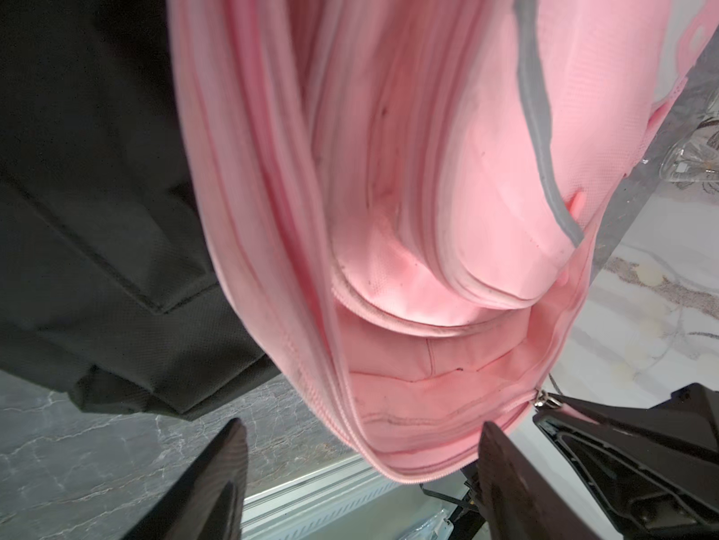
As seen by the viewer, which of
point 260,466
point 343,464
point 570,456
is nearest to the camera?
point 570,456

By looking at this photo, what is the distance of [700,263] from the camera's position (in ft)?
1.687

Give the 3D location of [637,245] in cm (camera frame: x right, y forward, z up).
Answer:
(56.2, 58.4, 4.7)

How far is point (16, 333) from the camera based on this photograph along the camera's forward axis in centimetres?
10.8

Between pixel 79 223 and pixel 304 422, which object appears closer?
pixel 79 223

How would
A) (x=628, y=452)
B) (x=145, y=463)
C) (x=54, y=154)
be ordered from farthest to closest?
(x=145, y=463)
(x=628, y=452)
(x=54, y=154)

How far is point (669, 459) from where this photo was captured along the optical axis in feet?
0.459

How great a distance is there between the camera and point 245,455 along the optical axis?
3.51 inches

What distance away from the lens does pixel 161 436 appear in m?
0.193

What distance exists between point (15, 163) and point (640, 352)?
837 mm

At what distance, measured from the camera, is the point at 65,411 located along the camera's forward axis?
15.4cm

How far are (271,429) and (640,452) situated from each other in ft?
0.782

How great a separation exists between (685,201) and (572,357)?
1.166ft

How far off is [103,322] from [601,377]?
820mm

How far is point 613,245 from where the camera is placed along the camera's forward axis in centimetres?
53.4

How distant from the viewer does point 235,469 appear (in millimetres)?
85

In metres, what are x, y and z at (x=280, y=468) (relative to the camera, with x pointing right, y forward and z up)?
(-0.073, 0.287, -0.173)

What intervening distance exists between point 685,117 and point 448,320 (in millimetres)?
573

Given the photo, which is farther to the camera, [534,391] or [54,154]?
[534,391]

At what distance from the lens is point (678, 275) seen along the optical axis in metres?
0.536

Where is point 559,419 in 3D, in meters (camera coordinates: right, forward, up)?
(0.110, 0.161, -0.076)
